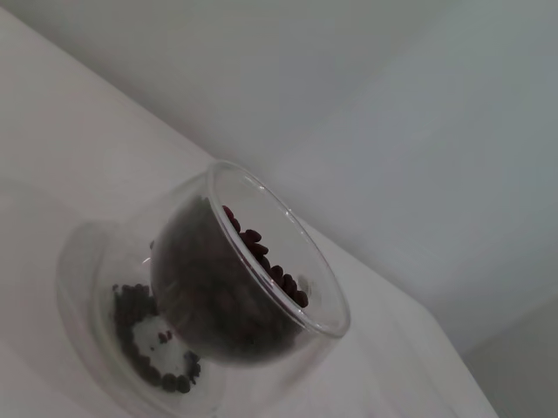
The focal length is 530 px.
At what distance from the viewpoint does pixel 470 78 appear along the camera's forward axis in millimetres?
556

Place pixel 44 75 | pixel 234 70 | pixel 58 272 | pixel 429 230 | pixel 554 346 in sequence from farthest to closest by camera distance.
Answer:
pixel 554 346 > pixel 429 230 > pixel 234 70 > pixel 44 75 > pixel 58 272

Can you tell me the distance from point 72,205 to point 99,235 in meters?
0.020

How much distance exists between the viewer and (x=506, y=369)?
1.082m

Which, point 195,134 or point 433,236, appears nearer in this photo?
point 195,134

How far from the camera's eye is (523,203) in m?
0.776

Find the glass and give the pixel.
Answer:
(235, 287)

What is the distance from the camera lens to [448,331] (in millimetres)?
1017

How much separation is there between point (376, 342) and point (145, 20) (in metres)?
0.375

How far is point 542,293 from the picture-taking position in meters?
1.045

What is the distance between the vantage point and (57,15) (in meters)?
0.364

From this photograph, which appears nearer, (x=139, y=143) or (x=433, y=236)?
(x=139, y=143)

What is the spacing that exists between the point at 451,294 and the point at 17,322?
32.33 inches

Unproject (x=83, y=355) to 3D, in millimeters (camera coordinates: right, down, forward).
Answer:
(-76, 58, 215)

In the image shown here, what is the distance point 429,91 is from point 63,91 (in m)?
0.363

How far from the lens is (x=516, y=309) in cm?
105.8

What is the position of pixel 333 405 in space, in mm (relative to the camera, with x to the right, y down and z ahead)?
(43, 139, 382)

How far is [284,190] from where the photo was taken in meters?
0.576
